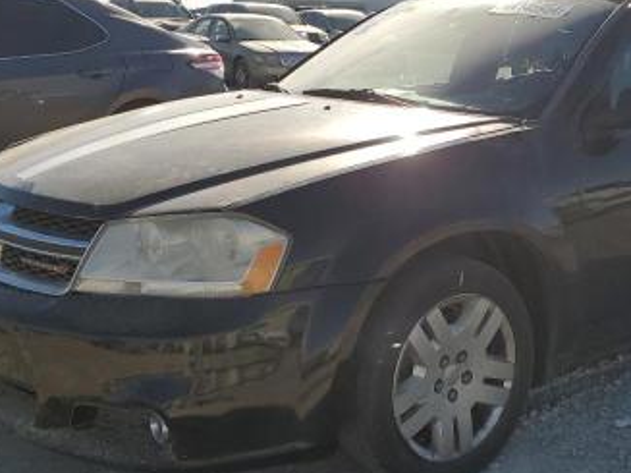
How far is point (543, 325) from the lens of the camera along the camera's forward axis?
125 inches

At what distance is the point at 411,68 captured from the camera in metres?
3.75

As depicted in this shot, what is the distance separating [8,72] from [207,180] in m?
3.80

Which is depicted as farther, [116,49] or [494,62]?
[116,49]

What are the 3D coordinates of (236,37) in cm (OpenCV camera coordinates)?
(-141, -359, 1759)

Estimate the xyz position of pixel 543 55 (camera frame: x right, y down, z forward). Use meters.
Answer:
(0.82, -0.66, 3.41)

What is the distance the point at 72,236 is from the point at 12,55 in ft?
12.5

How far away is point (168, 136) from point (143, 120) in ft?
1.28

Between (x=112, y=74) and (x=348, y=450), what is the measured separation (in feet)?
14.4

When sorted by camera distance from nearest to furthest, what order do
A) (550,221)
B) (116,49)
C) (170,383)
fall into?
(170,383)
(550,221)
(116,49)

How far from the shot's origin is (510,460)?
317 cm

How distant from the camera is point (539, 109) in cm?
320

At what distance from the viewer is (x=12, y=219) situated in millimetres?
3010

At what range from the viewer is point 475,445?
9.89 feet

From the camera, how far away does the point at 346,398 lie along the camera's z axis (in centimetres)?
274

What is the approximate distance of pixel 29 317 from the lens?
107 inches

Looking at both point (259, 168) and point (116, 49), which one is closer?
point (259, 168)

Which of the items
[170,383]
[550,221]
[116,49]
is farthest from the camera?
[116,49]

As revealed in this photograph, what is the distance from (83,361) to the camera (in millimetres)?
2617

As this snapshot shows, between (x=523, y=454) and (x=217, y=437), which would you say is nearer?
(x=217, y=437)

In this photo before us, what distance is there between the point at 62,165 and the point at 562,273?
165cm

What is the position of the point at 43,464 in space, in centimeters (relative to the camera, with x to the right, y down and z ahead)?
(-88, 75, 326)

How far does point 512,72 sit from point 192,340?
1603 mm
